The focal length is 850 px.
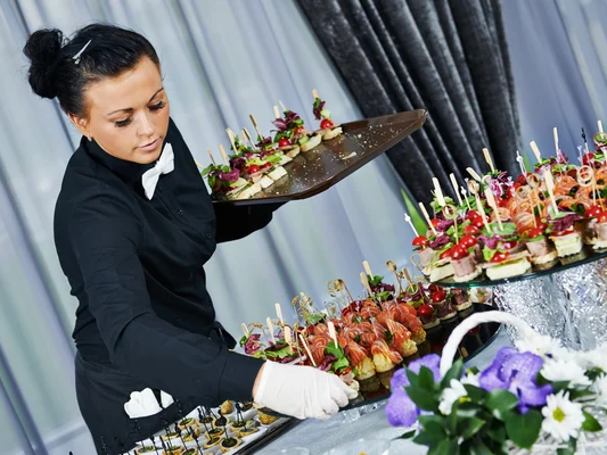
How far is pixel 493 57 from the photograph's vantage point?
5072mm

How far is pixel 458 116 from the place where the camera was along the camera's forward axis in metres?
5.05

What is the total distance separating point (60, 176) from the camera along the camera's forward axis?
4.27 metres

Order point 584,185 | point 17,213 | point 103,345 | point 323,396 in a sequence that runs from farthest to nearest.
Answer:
point 17,213 > point 103,345 > point 584,185 > point 323,396

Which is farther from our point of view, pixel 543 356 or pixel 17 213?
pixel 17 213

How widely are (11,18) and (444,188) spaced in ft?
8.35

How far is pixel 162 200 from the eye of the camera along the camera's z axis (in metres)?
2.29

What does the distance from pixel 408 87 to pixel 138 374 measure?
345 cm

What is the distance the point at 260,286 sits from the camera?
483 centimetres

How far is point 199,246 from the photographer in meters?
2.32

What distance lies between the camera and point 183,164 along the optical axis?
2449 mm

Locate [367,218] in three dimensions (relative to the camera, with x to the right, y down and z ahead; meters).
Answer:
(0.40, -0.05, 5.25)

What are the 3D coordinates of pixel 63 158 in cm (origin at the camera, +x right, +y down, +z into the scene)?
(-121, -35, 426)

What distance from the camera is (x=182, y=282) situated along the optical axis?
2.34 metres

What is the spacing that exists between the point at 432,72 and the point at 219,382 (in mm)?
3568

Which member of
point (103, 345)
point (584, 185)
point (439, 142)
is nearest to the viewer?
point (584, 185)

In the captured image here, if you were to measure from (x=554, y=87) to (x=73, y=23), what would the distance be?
3.23m

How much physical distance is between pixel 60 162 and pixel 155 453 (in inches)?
97.2

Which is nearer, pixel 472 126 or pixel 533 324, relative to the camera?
pixel 533 324

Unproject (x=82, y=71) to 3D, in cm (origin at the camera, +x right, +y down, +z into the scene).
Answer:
(-51, -36, 196)

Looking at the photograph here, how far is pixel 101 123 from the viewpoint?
199cm

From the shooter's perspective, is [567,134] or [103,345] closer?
[103,345]

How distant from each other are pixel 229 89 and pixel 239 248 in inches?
35.1
